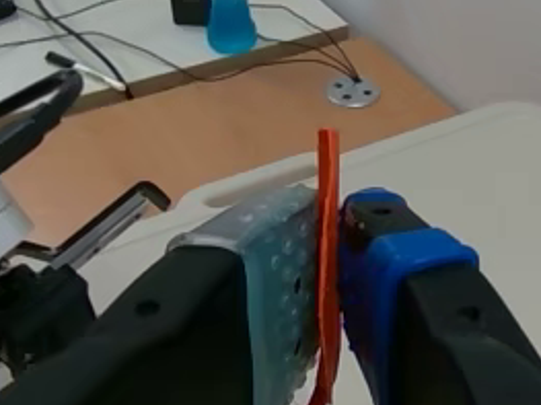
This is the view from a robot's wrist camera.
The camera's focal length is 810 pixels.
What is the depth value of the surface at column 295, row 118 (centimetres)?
The camera is 106cm from the surface at column 295, row 118.

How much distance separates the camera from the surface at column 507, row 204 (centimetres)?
The camera is 59cm from the surface at column 507, row 204.

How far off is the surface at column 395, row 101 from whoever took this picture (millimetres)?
Estimated at 1083mm.

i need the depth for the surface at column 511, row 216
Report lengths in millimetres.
Somewhere near 584mm.

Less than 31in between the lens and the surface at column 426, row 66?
no

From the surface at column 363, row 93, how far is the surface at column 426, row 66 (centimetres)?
The distance is about 10cm.

